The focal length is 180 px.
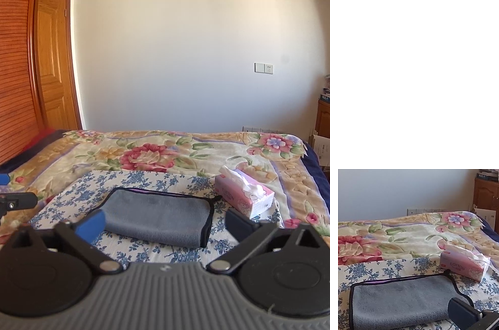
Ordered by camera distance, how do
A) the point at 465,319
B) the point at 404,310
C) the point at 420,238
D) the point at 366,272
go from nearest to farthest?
1. the point at 465,319
2. the point at 404,310
3. the point at 366,272
4. the point at 420,238

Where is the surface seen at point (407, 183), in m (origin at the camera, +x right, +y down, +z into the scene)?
(-0.095, -0.651, 1.736)

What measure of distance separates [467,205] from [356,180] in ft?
4.06

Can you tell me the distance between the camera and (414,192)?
1801mm

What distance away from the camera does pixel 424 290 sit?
1.676 ft

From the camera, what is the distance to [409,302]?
464 mm

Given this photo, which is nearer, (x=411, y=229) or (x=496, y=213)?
(x=411, y=229)

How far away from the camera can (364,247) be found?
30.96 inches

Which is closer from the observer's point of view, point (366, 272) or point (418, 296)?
point (418, 296)

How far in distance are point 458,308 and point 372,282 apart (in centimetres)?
44.7

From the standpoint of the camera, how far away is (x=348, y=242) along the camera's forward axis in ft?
2.68

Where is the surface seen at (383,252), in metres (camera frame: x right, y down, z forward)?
(-0.145, 0.013, 0.760)

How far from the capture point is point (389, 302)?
1.497 feet

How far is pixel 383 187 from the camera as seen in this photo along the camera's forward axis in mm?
1684

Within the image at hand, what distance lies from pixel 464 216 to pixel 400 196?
2.743 feet

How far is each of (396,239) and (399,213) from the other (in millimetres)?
1026

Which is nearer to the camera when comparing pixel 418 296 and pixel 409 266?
pixel 418 296

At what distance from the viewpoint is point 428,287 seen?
52.7 cm

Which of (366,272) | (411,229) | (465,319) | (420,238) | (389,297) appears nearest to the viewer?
(465,319)

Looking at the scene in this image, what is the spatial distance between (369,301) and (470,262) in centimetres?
32.8

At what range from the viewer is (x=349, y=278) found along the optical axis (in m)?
0.55

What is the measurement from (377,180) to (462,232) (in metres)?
1.05

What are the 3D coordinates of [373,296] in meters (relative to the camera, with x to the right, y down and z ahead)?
(-0.118, 0.126, 0.470)
